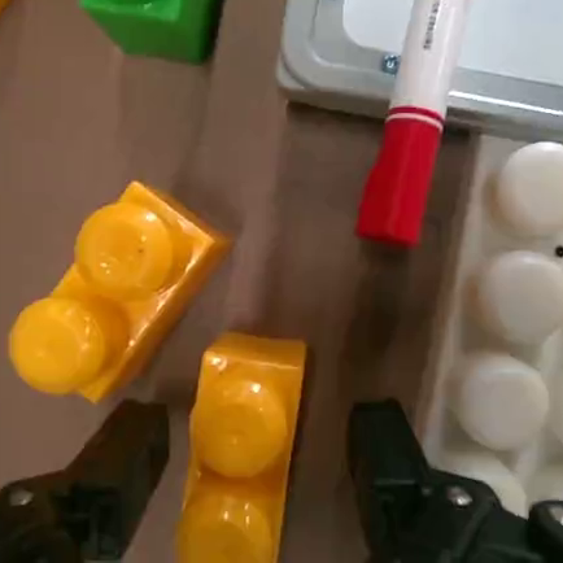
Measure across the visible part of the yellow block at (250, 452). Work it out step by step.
Actual size ≈ 2.9 cm
Edges: (189, 445), (291, 457)
Size in the image = √((291 − 189)² + (457 − 445)²) = 103 px
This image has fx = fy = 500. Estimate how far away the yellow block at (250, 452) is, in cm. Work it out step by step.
Distance = focal length × actual size / size in the image = 500 × 2.9 / 103 = 14.1 cm
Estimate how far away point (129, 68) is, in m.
0.185
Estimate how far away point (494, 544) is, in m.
0.086
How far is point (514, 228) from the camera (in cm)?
14.6
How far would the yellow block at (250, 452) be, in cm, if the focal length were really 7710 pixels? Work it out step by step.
Distance = focal length × actual size / size in the image = 7710 × 2.9 / 103 = 217.1 cm
